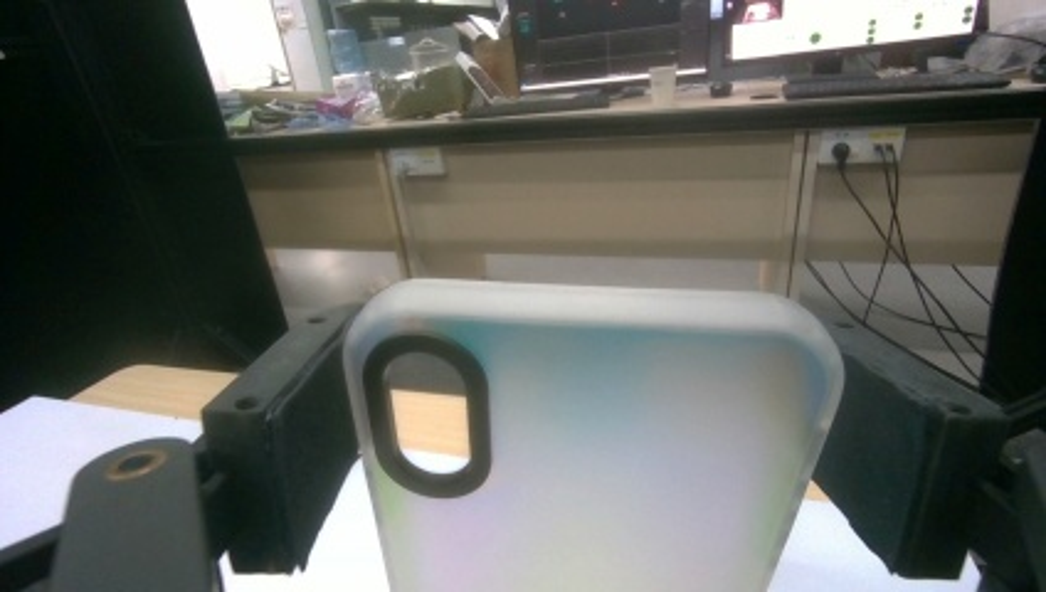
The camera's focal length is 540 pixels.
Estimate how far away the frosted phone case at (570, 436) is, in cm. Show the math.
Actual size: about 6.8 cm
Edge pixels: (361, 436), (825, 436)
Apparent size = 825 - 361 = 464 px
Distance from the camera = focal length * actual size / apparent size = 540 * 6.8 / 464 = 7.9 cm
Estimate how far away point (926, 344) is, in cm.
157.2
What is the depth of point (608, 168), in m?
1.505
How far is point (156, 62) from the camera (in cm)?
120.6
